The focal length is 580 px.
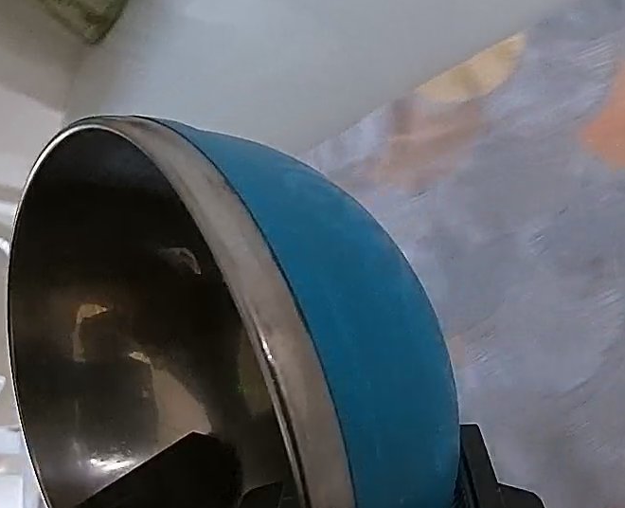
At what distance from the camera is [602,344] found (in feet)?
0.517

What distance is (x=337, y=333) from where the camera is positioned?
0.255 ft

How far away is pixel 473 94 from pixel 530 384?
0.119 metres

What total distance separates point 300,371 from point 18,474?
60.9 cm

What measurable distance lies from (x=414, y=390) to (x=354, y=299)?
17mm

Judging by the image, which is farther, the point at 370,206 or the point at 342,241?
the point at 370,206

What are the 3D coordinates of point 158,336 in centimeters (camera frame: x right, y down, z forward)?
(-4.1, 2.1, 14.9)

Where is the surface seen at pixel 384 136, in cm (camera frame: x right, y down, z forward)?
(3.1, -5.2, 25.3)

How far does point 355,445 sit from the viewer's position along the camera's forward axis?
7.4 cm

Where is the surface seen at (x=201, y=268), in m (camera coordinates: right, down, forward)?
(-0.028, 0.004, 0.148)

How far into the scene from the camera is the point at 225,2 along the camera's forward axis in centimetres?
42.8

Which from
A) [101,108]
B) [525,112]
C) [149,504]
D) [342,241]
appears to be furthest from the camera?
[101,108]

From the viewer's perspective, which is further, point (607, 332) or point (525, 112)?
point (525, 112)

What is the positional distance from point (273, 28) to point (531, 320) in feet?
0.865

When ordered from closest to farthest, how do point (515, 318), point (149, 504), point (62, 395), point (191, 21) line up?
1. point (149, 504)
2. point (62, 395)
3. point (515, 318)
4. point (191, 21)

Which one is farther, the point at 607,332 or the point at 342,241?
the point at 607,332

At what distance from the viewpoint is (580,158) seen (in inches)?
7.15

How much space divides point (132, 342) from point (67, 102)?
636 millimetres

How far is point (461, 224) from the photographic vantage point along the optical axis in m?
0.210

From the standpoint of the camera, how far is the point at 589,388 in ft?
0.513

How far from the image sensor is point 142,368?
5.88 inches

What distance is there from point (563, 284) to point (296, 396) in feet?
0.428

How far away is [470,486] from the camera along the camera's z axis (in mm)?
91
